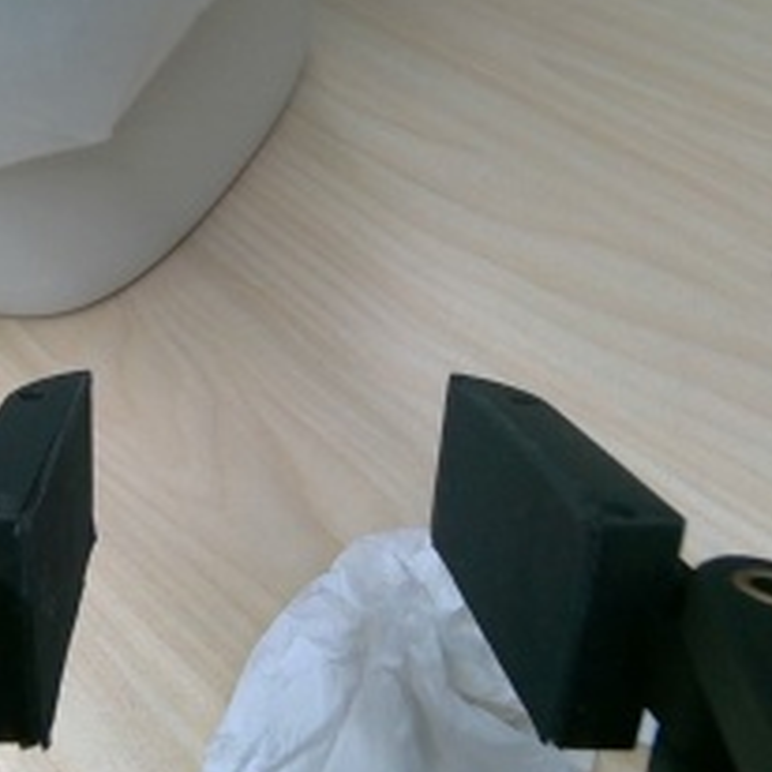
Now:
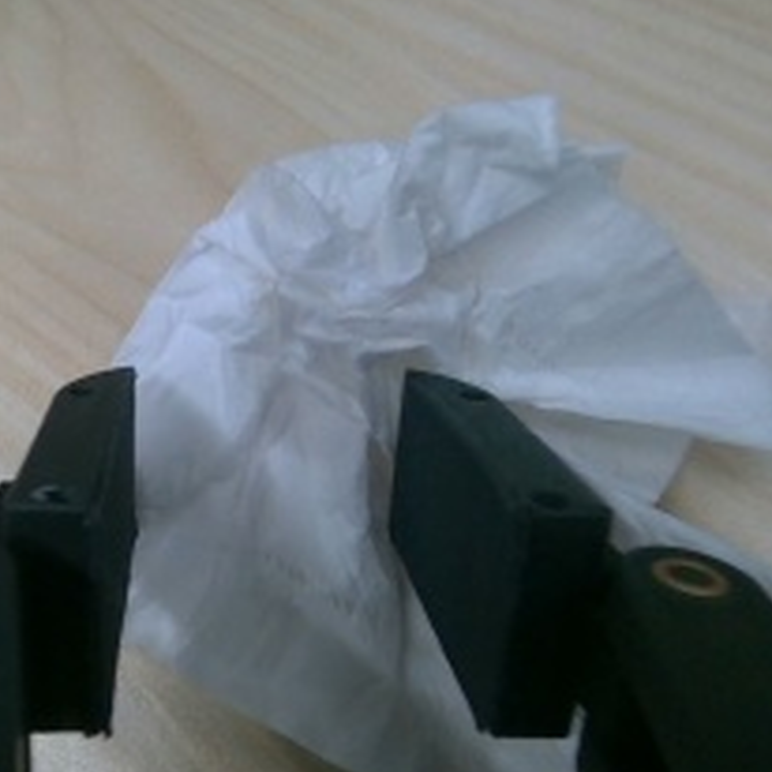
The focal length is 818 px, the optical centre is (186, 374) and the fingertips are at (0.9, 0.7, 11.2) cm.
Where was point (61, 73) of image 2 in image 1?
[214, 428]
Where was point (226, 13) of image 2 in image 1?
[327, 400]
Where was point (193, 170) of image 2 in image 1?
[303, 518]
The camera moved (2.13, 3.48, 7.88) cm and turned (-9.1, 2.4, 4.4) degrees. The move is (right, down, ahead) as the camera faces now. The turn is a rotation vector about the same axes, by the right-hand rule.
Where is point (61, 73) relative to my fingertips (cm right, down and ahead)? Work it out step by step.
In image 1: (214, 428)
Lens distortion: small
With the camera's turn undone = (214, 428) rotated by (9.1, -2.4, -4.4) degrees = (179, 297)
Parallax in y = 297 - 73 = 224 px
Pixels from centre = 297 - 374 = -77 px
Depth = (focal length * move down - pixels from centre * move ahead) / parallax = (818 * 3.48 - (-77) * 7.88) / 224 = (2846.64 - (-606.76)) / 224 = 3453.4 / 224 = 15.4 cm
Right of the camera = (x - centre x) * depth / focal length = (61 - 186) * 15.4 / 818 = -2.4 cm
Down from the camera = (y - centre y) * depth / focal length = (73 - 374) * 15.4 / 818 = -5.7 cm
From the fingertips = (right, down, depth) - fingertips = (-2.4, -5.7, 15.4) - (0.9, 0.7, 11.2) = (-3.3, -6.4, 4.2) cm
Between the fingers? no
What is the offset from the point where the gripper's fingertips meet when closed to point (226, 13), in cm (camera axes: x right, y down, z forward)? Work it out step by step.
In image 1: (327, 400)
Lens distortion: small
With the camera's turn undone = (327, 400) rotated by (9.1, -2.4, -4.4) degrees = (290, 260)
Parallax in y = 260 - 13 = 247 px
Pixels from centre = 260 - 374 = -114 px
Depth = (focal length * move down - pixels from centre * move ahead) / parallax = (818 * 3.48 - (-114) * 7.88) / 247 = (2846.64 - (-898.32)) / 247 = 3744.96 / 247 = 15.2 cm
Right of the camera = (x - centre x) * depth / focal length = (226 - 186) * 15.2 / 818 = 0.7 cm
Down from the camera = (y - centre y) * depth / focal length = (13 - 374) * 15.2 / 818 = -6.7 cm
From the fingertips = (right, down, depth) - fingertips = (0.7, -6.7, 15.2) - (0.9, 0.7, 11.2) = (-0.2, -7.4, 4.0) cm
Between the fingers? no
